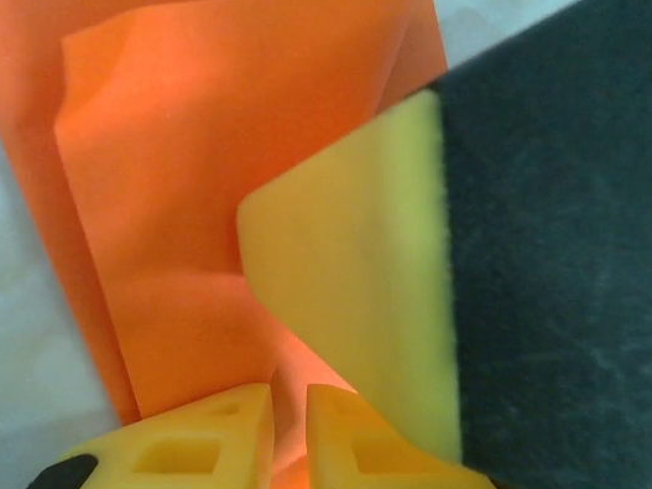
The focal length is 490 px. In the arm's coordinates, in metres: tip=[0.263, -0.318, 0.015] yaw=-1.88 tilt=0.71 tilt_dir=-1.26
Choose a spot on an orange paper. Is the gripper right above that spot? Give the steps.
Orange paper: pixel (160, 68)
Spot straight below the gripper: (279, 401)
Error right in the image ≈ -0.024 m
Error up in the image ≈ 0.061 m
Image right, in the arm's axes = (cos(yaw), sin(yaw)) = (cos(-1.88), sin(-1.88)) = (-0.304, -0.953)
Image up, in the arm's axes = (-sin(yaw), cos(yaw)) = (0.953, -0.304)
Move = error right × image right + error up × image up = -0.024 × (-0.304, -0.953) + 0.061 × (0.953, -0.304) = (0.065, 0.004) m
New position = tip + move = (0.263, -0.318) + (0.065, 0.004) = (0.328, -0.314) m
Distance to move = √(0.065² + 0.004²) = 0.065 m
Lined up (within 0.02 m)? 0.065 ≥ 0.02, so no
